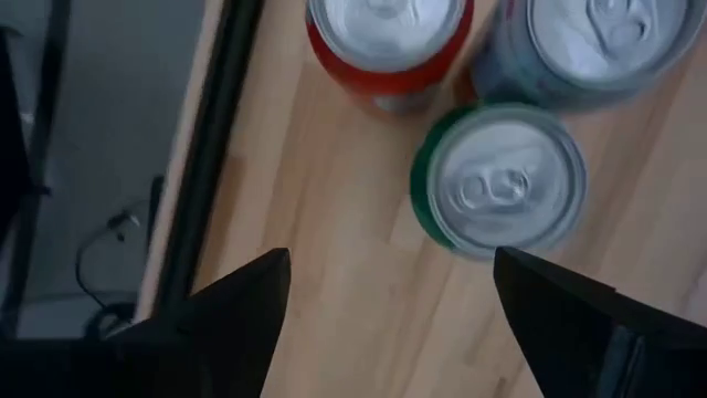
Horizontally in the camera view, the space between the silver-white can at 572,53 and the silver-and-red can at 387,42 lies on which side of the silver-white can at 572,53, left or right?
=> Left.
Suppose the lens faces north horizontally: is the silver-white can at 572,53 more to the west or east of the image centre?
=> East.
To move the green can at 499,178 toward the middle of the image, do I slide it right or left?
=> Left.
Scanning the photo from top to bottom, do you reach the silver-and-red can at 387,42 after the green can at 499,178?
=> No.
